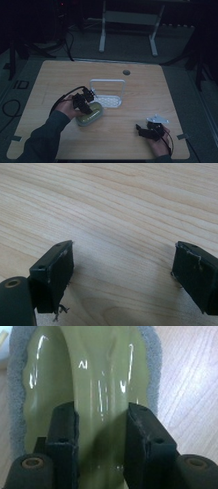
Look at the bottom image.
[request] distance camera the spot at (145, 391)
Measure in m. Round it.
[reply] 0.13
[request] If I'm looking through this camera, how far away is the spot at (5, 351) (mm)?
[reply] 164
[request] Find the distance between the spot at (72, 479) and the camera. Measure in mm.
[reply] 77
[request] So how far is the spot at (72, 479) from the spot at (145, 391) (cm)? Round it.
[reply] 6
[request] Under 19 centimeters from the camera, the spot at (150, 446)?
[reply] yes
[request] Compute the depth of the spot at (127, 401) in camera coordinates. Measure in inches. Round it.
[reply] 4
